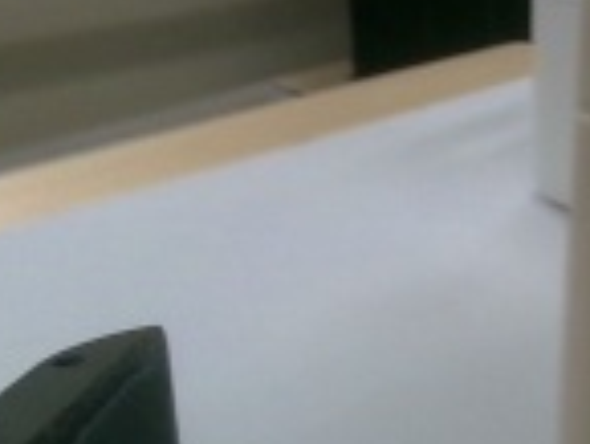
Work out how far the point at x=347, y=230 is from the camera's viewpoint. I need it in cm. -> 37 cm
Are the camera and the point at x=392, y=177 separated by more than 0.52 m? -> no
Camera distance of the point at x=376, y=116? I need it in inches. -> 21 in
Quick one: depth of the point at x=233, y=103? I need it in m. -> 1.80 m
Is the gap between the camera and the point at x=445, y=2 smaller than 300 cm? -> yes
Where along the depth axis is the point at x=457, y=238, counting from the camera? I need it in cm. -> 35 cm
